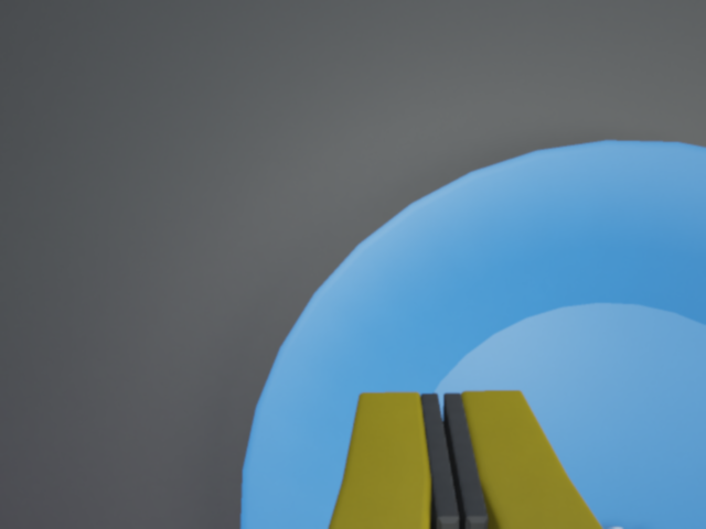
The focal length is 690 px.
> how far to strafe and how far to raise or lower to aim at the surface at (696, 81)
Give it in millimeters. Digits only. Use signs: + is right and down.
106, -22
> How distant is the plate at pixel (524, 311) from the gripper fingertips (millimeters)? Digits only.
150
> What is the projected distance from the fingertips to the surface at (696, 81) along the approach direction (millimeters)? Digits only.
166
> does the surface at (34, 262) fall within 500 mm of gripper tips
yes
> Report fingertip-to-surface at (250, 330) range. Give it in millimeters. Digits only.
165
